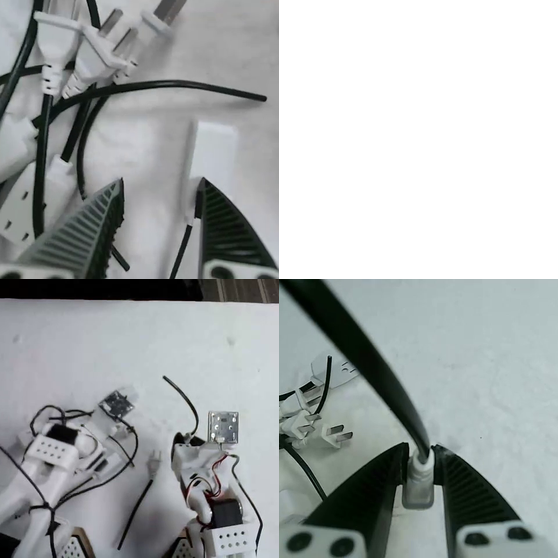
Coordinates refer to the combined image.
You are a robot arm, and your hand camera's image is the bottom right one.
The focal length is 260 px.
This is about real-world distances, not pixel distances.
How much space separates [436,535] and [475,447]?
69mm

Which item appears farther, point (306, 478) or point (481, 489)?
point (306, 478)

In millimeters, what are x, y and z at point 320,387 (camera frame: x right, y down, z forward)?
(-94, -30, 255)

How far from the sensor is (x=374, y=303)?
0.291 metres

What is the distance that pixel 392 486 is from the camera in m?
0.109

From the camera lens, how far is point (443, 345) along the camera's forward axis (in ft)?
0.814

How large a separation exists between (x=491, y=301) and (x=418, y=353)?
0.089m

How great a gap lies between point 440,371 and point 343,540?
184 millimetres

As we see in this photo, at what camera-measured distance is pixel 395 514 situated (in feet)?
0.634

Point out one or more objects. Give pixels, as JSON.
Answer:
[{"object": "black cable", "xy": [366, 360]}]

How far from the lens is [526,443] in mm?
194

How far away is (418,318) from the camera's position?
26.8cm

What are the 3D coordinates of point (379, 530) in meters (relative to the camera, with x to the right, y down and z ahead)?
(-0.012, 0.036, 0.085)

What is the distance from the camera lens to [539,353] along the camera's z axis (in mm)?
223

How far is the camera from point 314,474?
220mm

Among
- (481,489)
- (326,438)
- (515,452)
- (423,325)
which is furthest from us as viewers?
(423,325)

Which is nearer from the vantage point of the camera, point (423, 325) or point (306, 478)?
point (306, 478)

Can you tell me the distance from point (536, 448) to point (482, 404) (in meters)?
0.052
